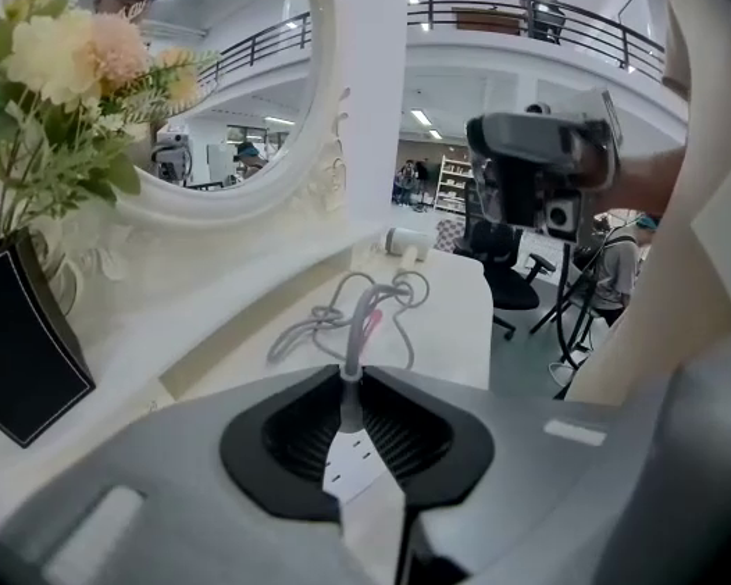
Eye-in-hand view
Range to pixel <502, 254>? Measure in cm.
141.1 centimetres
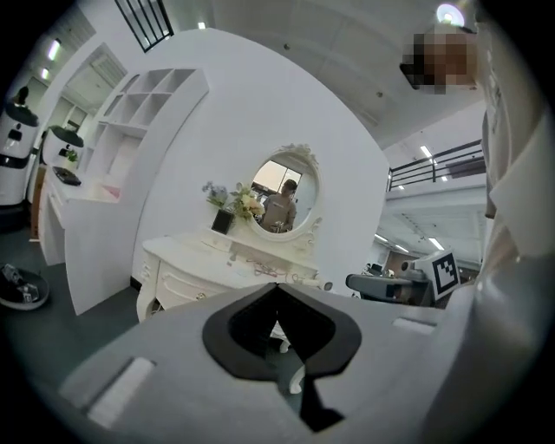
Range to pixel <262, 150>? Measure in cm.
86.5 centimetres
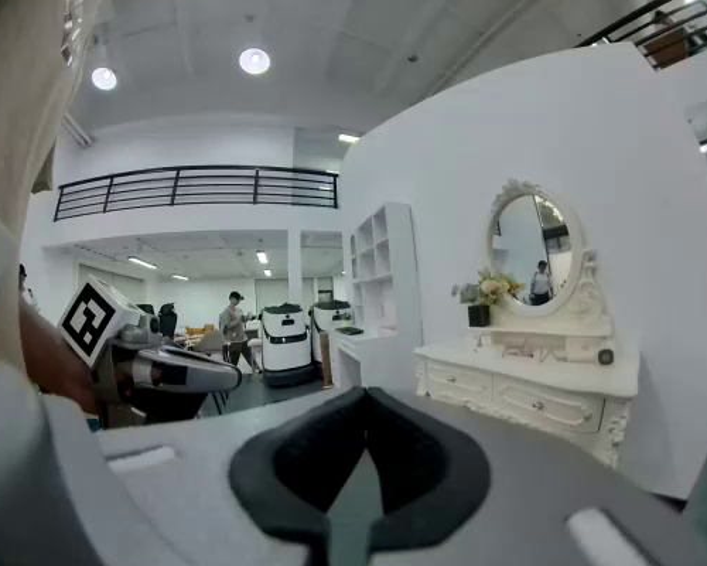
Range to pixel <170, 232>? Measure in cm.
320.0 centimetres
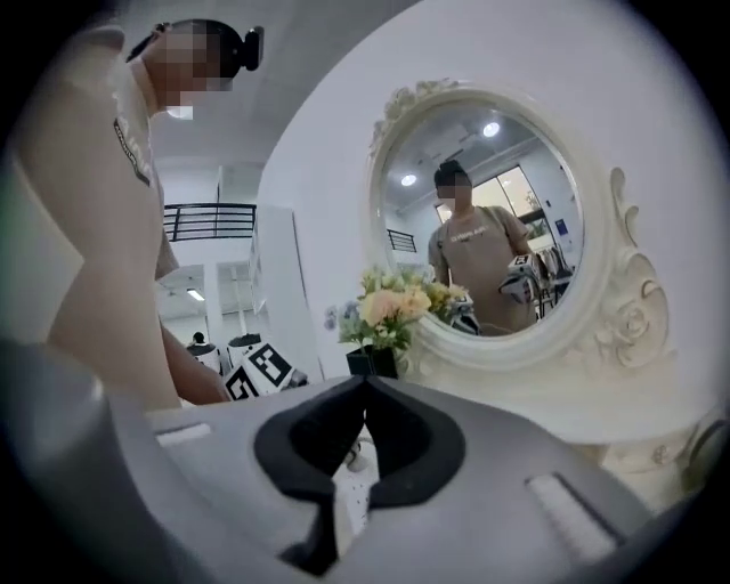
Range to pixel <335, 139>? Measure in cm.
64.0 centimetres
